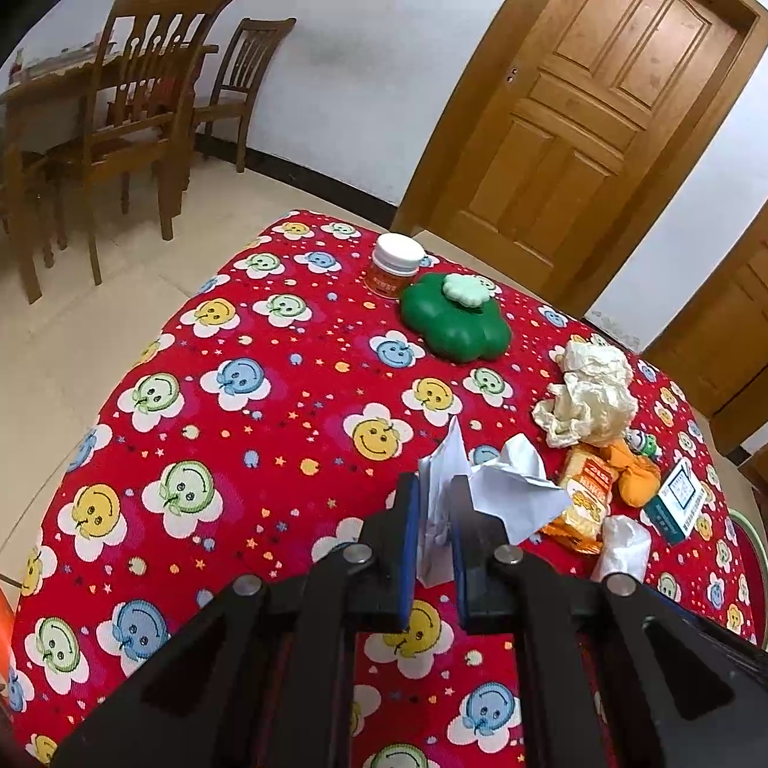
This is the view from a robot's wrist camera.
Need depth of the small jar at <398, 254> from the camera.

roughly 0.266 metres

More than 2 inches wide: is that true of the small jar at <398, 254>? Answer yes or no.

no

